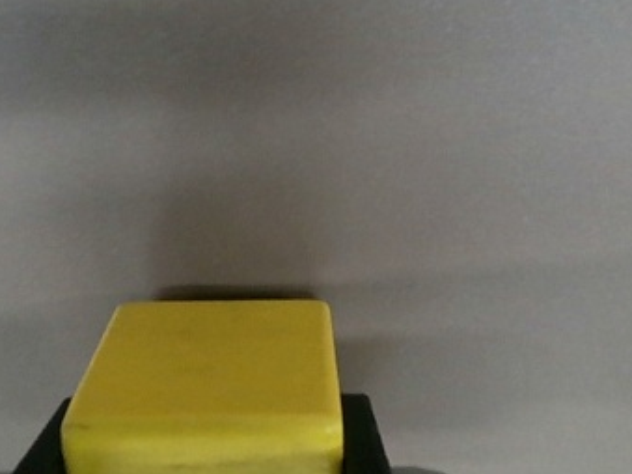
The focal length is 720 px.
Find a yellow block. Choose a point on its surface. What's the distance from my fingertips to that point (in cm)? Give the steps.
Where the fingertips would meet: at (214, 430), depth ~ 16.4 cm
Yellow block: at (202, 435), depth ~ 12.5 cm
Ahead = object depth - fingertip depth = 12.5 - 16.4 = -3.9 cm
Right of the fingertips ~ 0.0 cm
Down from the fingertips ~ -1.3 cm
Straight-line distance = sqrt(ahead**2 + right**2 + down**2) = sqrt((-3.9)**2 + 0.0**2 + (-1.3)**2) = 4.1 cm
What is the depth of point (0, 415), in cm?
19.4
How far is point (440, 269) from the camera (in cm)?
17.2
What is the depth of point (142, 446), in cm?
12.5
